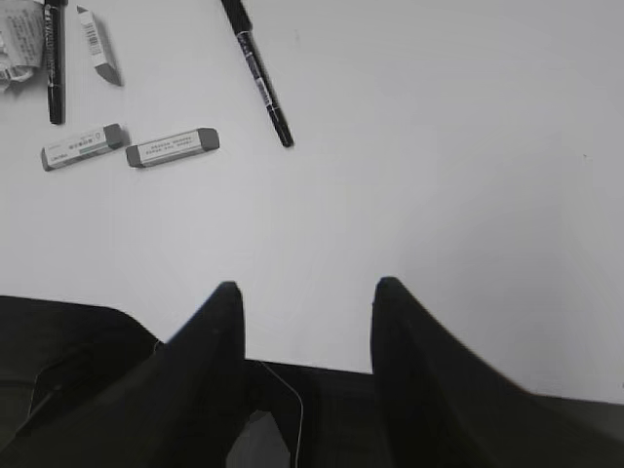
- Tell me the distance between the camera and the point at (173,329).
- 13.1 inches
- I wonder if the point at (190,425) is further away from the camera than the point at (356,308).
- no
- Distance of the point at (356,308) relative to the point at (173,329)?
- 5.0 inches
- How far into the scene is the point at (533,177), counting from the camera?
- 13.1 inches
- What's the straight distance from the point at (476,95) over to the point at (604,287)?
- 6.1 inches
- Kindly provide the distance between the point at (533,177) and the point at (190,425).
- 12.4 inches
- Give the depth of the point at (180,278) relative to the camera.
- 13.3 inches
